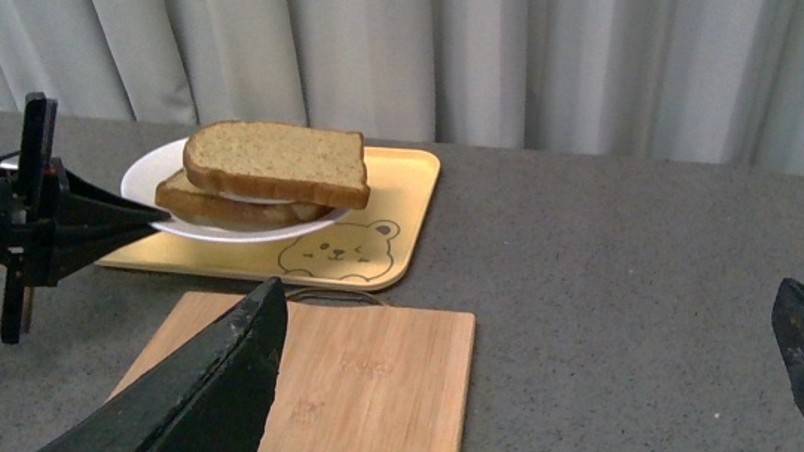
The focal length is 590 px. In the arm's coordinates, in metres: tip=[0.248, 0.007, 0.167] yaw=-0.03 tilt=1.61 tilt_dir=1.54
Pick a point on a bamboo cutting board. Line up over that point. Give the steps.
Bamboo cutting board: pixel (367, 414)
Where the gripper would land: below the image
Error right in the image ≈ -0.080 m
Error up in the image ≈ 0.181 m
Image right, in the arm's axes = (cos(yaw), sin(yaw)) = (cos(-0.03), sin(-0.03)) = (1.000, -0.030)
Image up, in the arm's axes = (-sin(yaw), cos(yaw)) = (0.030, 1.000)
Move = error right × image right + error up × image up = -0.080 × (1.000, -0.030) + 0.181 × (0.030, 1.000) = (-0.075, 0.183) m
Target = tip + move = (0.248, 0.007) + (-0.075, 0.183) = (0.173, 0.190) m
Length of the move = √((-0.075)² + 0.183²) = 0.198 m
Lined up before the move (within 0.02 m)? 0.198 ≥ 0.02, so no
